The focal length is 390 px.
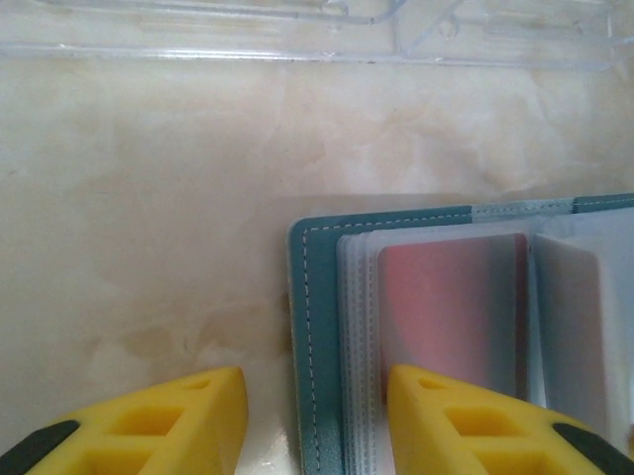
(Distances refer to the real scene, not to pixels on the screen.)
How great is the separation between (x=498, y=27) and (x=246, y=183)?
0.322 ft

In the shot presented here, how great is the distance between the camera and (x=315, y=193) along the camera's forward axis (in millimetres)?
100

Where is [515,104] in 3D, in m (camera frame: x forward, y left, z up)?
(0.128, -0.068, 0.045)

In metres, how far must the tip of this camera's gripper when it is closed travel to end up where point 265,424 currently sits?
0.02

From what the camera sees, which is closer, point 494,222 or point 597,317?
point 597,317

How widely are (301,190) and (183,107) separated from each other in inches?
1.31

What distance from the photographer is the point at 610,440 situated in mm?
87

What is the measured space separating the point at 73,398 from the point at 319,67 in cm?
9.4

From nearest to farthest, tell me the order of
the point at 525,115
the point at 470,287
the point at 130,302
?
the point at 130,302 → the point at 470,287 → the point at 525,115

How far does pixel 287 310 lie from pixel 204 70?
60 millimetres

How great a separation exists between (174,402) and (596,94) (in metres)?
0.17

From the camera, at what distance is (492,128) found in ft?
0.41

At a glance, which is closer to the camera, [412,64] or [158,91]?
[158,91]

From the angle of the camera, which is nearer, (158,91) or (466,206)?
(158,91)

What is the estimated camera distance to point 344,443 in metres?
0.10

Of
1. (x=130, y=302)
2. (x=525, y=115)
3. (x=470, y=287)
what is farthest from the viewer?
(x=525, y=115)

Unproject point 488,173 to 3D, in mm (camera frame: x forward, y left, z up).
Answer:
(124, -57, 21)

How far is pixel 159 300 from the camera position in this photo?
0.09 meters

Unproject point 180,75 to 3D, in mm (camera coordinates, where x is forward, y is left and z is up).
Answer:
(85, 29, 36)

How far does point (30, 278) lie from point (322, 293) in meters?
0.06

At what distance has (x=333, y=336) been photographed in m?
0.10

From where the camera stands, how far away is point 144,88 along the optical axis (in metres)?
0.08

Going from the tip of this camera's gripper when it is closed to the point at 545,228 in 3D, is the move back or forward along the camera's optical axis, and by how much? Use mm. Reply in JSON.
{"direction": "forward", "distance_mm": 22}

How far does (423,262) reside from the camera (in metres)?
0.10

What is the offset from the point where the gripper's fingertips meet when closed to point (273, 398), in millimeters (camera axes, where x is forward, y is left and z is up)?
(3, 10, -5)

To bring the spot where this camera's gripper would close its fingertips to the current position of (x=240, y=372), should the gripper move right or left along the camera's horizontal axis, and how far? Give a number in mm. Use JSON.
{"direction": "left", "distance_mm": 17}

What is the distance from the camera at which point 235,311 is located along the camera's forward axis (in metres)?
0.09
